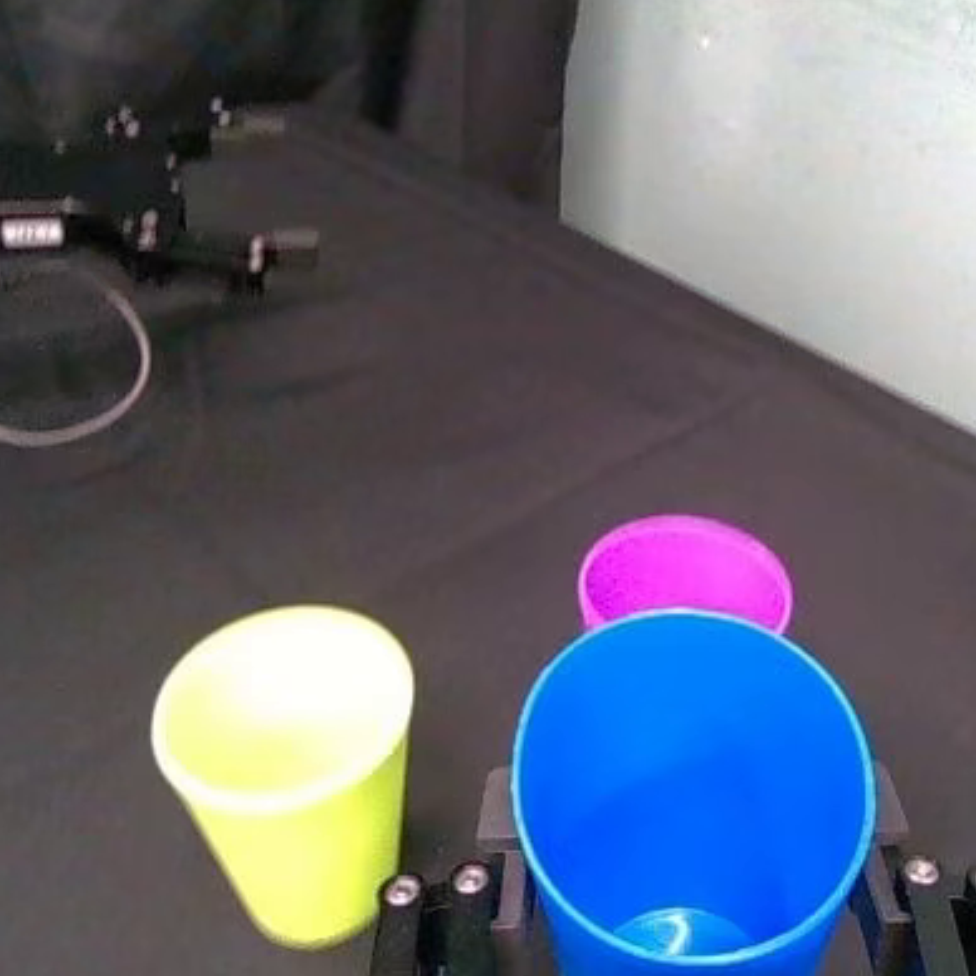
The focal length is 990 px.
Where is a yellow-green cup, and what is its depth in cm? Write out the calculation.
Location: (280, 718)
Edges: (262, 928), (292, 607)
Size in the image = sqrt((292 - 262)^2 + (928 - 607)^2) = 322 px
Actual size ≈ 9.2 cm
Distance = focal length * actual size / size in the image = 990 * 9.2 / 322 = 28.3 cm
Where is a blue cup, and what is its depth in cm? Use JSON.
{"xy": [695, 786], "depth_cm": 18.8}
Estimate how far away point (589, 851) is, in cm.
19.0
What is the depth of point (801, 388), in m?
0.551
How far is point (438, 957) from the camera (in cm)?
14.9
